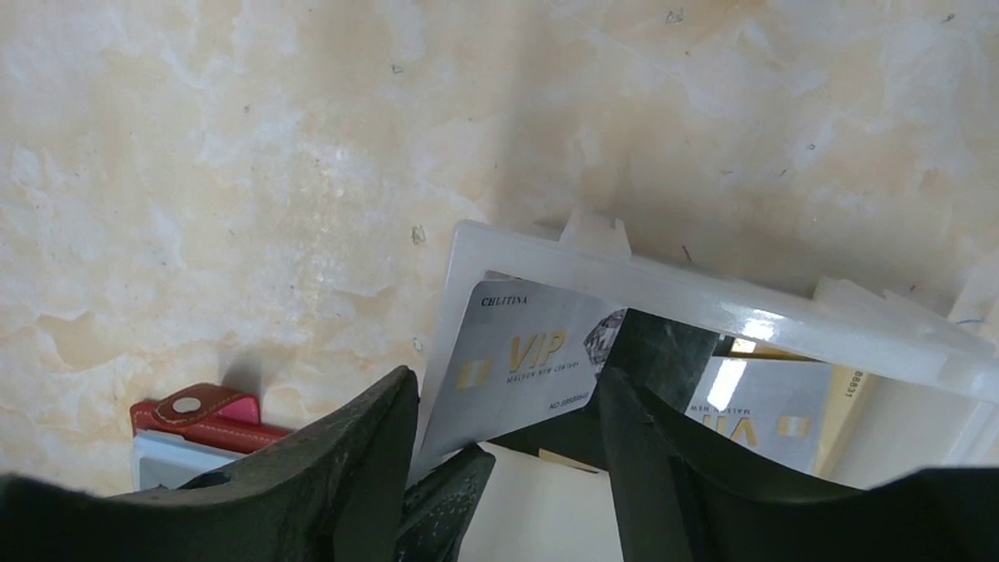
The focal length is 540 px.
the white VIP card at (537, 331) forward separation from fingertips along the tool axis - 1.4cm
